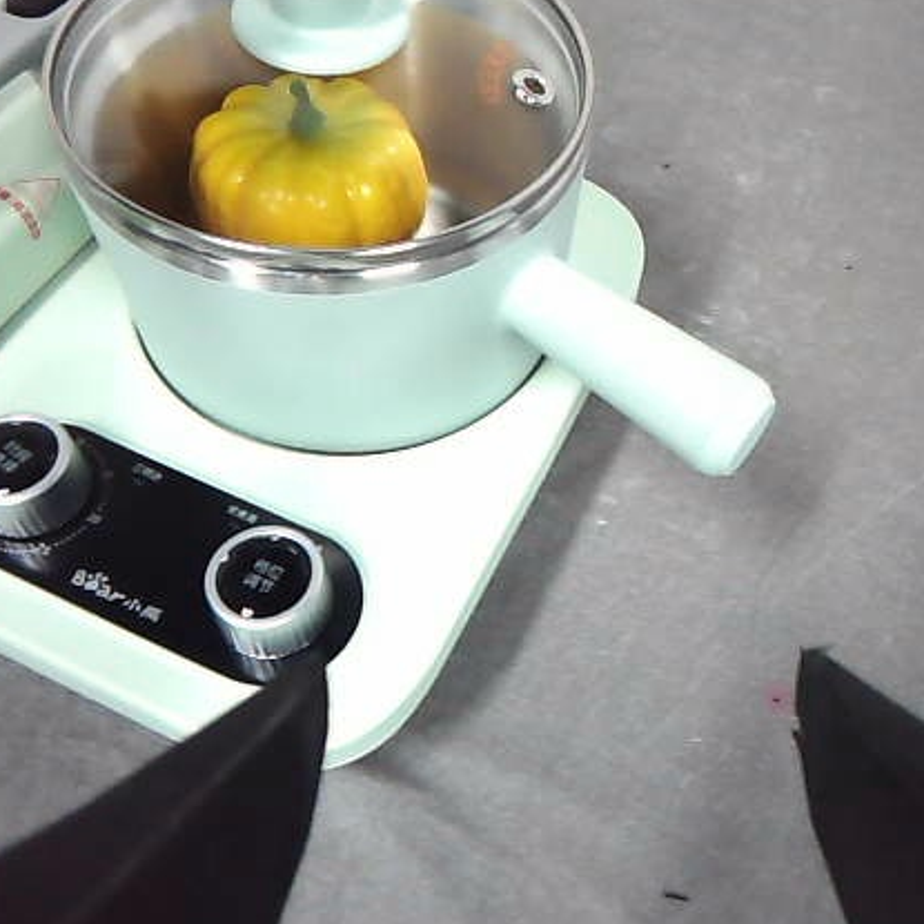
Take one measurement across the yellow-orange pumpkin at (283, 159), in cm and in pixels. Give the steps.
Actual span ≈ 7.7 cm
Edges: (193, 154), (426, 169)
Span in the image = √((426 − 193)² + (169 − 154)²) = 233 px
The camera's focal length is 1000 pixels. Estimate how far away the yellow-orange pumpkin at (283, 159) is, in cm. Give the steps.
Distance from the camera = focal length × actual span ÷ span in the image = 1000 × 7.7 ÷ 233 = 33.0 cm
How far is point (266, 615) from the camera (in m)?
0.278
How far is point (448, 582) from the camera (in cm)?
30.9
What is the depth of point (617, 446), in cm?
40.9
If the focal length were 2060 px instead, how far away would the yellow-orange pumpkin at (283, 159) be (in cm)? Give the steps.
Distance from the camera = focal length × actual span ÷ span in the image = 2060 × 7.7 ÷ 233 = 68.1 cm
